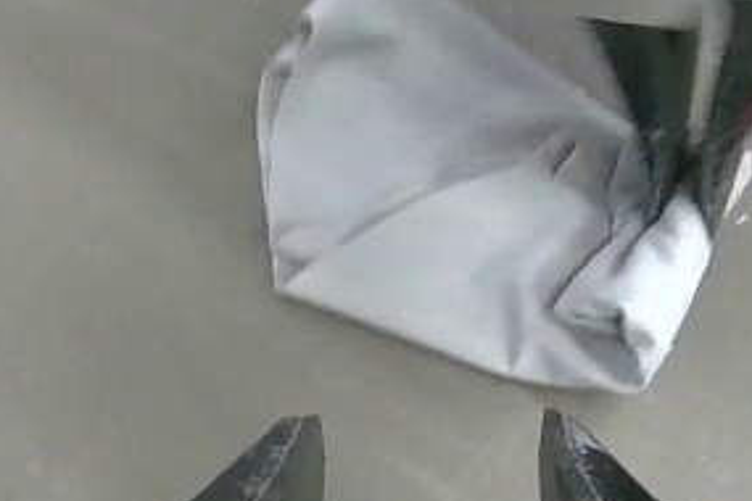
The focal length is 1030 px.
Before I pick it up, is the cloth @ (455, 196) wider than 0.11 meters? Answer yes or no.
Yes
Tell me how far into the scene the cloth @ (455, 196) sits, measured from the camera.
0.297 meters
